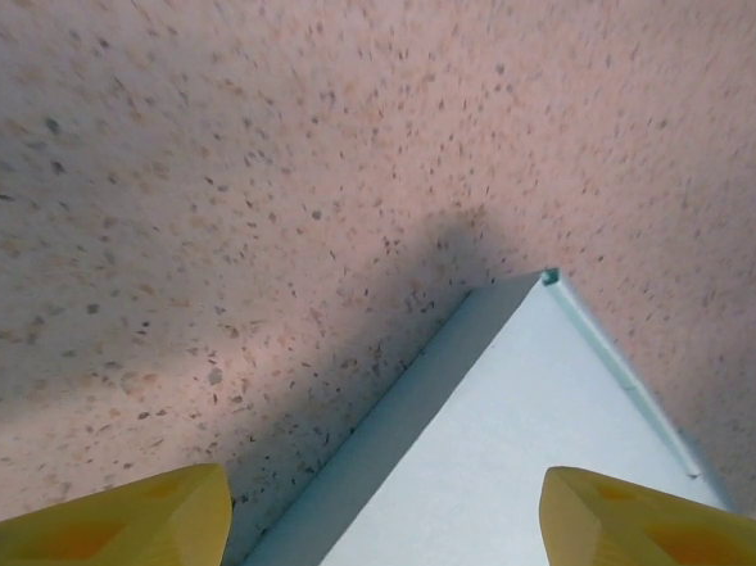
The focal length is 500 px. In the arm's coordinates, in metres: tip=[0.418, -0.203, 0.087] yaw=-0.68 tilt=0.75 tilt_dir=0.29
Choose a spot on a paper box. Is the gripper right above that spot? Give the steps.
Paper box: pixel (532, 435)
Going straight down, the gripper lands at: (276, 440)
Offset right in the image ~ 0.067 m
Offset up in the image ~ 0.003 m
Image right, in the arm's axes = (cos(yaw), sin(yaw)) = (cos(-0.68), sin(-0.68)) = (0.778, -0.629)
Image up, in the arm's axes = (-sin(yaw), cos(yaw)) = (0.629, 0.778)
Move = offset right * image right + offset up * image up = 0.067 * (0.778, -0.629) + 0.003 * (0.629, 0.778) = (0.054, -0.040) m
New position = tip + move = (0.418, -0.203) + (0.054, -0.040) = (0.472, -0.243) m
Distance to move = sqrt(0.054**2 + (-0.040)**2) = 0.067 m
Lined up (within 0.02 m)? 0.067 >= 0.02, so no
